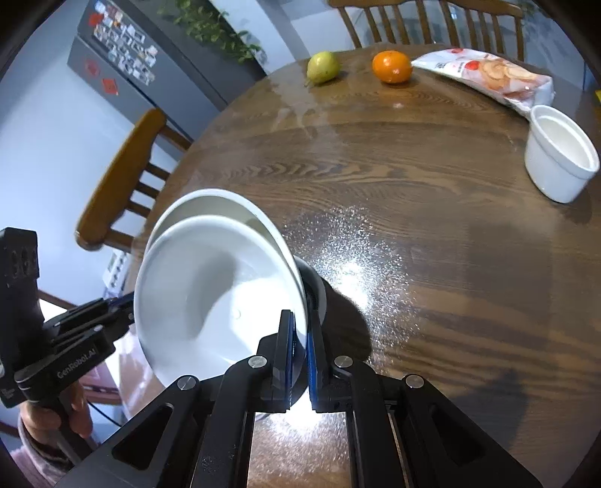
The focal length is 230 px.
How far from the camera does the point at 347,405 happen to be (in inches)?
2.59

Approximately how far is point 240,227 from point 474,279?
6.43 inches

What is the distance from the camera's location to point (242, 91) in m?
1.044

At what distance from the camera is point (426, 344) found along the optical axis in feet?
0.442

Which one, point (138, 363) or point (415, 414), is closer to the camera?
point (415, 414)

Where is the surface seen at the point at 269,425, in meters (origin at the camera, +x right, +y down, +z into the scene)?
(-0.024, 0.141, 0.155)

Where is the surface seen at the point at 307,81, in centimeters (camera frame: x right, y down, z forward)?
(1.8, -34.0, 35.5)

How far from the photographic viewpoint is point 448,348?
126 millimetres

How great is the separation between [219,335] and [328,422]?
0.342 ft

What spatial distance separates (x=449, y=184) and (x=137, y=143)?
2.193 feet

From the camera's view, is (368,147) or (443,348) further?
(368,147)

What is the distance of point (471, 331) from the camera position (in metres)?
0.122

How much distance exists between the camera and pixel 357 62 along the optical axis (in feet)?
1.060

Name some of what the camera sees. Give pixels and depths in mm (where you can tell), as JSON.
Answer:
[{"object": "pear", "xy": [323, 68], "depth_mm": 289}, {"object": "snack packet", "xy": [488, 79]}, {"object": "white ramekin", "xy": [560, 161]}, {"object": "round wooden table", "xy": [413, 225], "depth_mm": 172}, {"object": "large bowl", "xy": [225, 203], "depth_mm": 127}]

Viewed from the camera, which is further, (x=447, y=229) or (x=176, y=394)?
(x=447, y=229)

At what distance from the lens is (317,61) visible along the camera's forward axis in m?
0.285

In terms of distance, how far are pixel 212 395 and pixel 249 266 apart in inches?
3.49

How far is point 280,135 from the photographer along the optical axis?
0.302 metres
